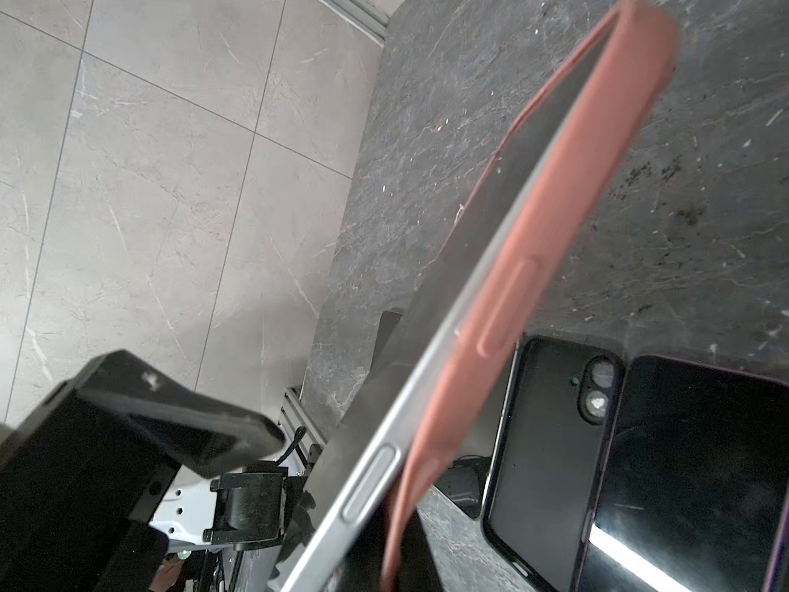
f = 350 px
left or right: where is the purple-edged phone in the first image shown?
right

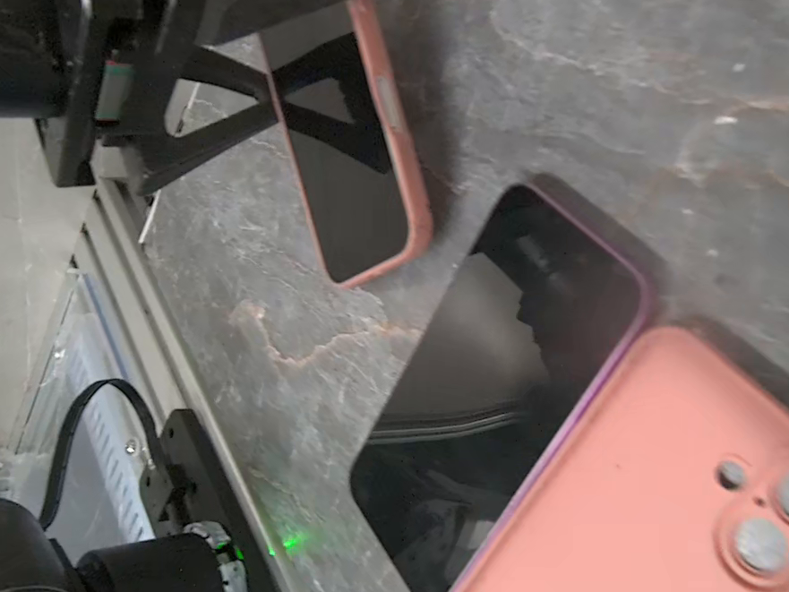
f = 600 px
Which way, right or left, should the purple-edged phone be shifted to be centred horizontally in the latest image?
left

